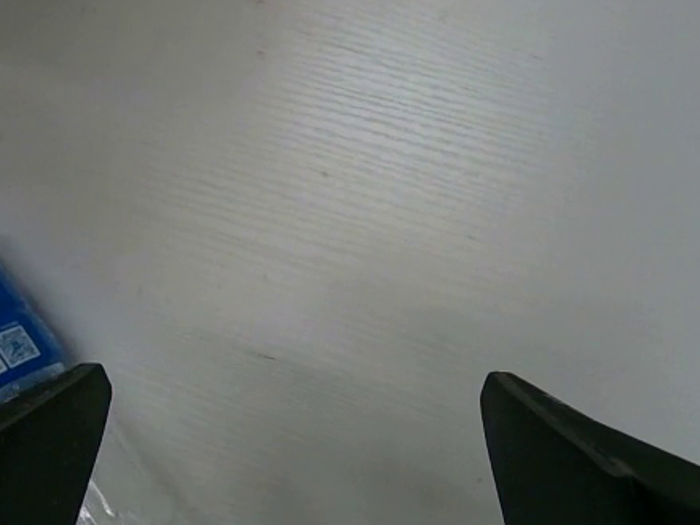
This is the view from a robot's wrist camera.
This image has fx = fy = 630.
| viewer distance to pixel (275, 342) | 263 mm |
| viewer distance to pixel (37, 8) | 273 mm |
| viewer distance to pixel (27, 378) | 219 mm |
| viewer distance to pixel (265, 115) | 267 mm |
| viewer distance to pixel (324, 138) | 266 mm |
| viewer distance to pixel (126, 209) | 268 mm |
